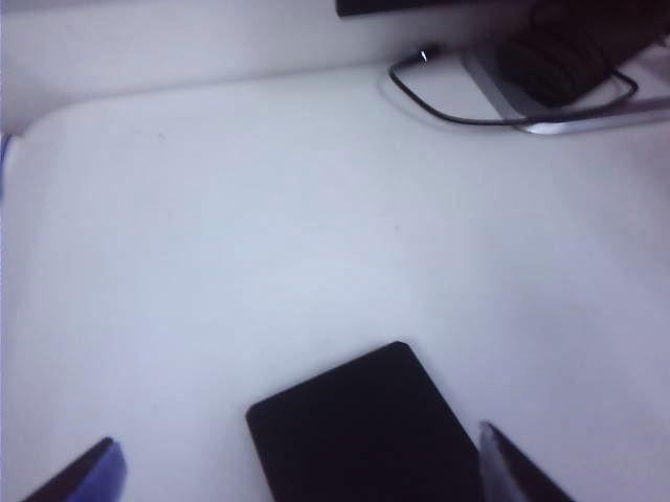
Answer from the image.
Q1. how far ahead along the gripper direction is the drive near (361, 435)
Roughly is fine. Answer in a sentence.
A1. The forward distance from the fingertips along the tool axis to the drive near (361, 435) is 3 in.

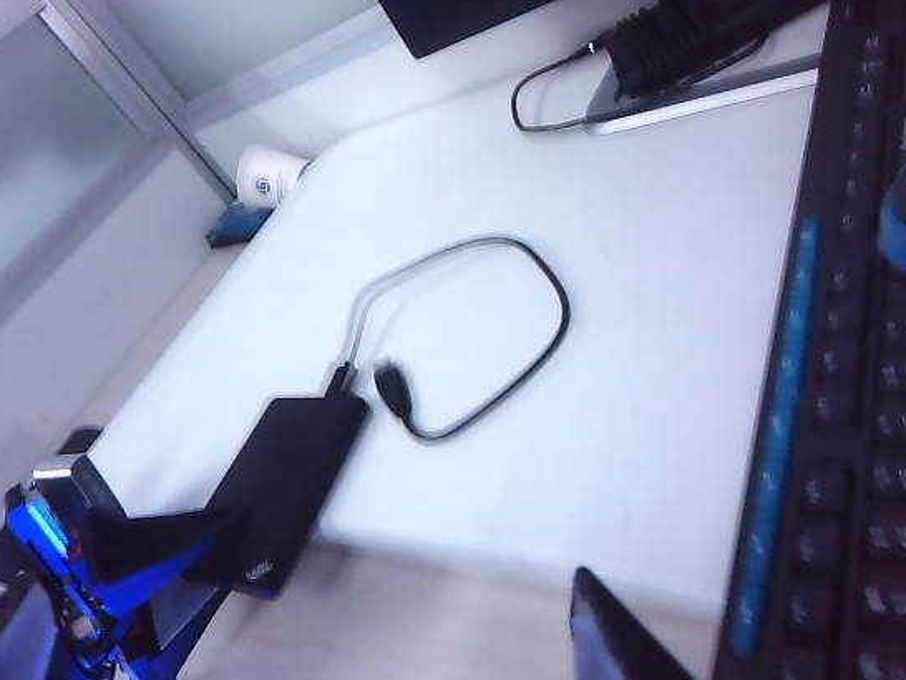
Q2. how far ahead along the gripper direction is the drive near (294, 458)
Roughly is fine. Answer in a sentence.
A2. The forward distance from the fingertips along the tool axis to the drive near (294, 458) is 10 in.

